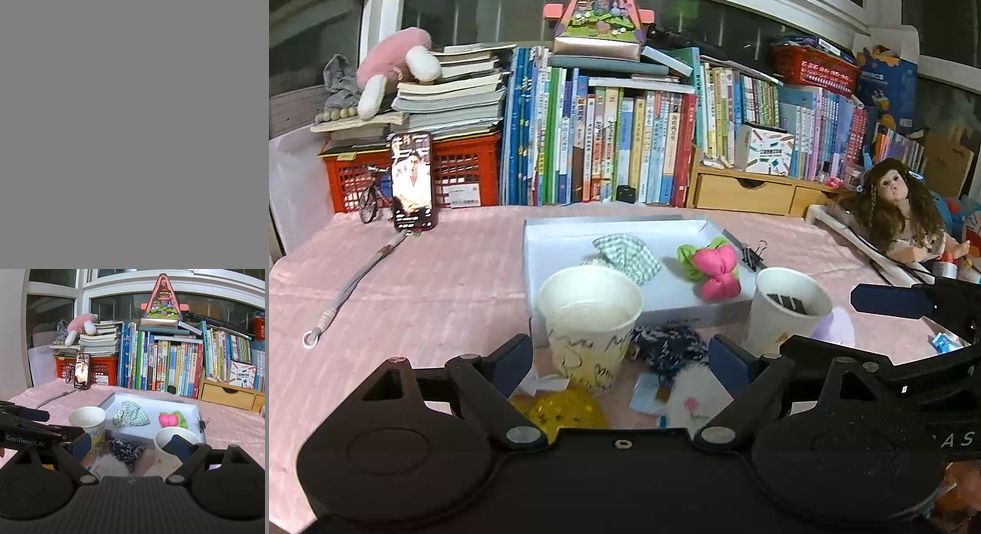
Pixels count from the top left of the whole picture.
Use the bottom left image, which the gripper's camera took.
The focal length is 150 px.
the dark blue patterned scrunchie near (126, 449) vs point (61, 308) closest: the dark blue patterned scrunchie near (126, 449)
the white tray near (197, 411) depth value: 43.3cm
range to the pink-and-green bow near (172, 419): 31.4cm
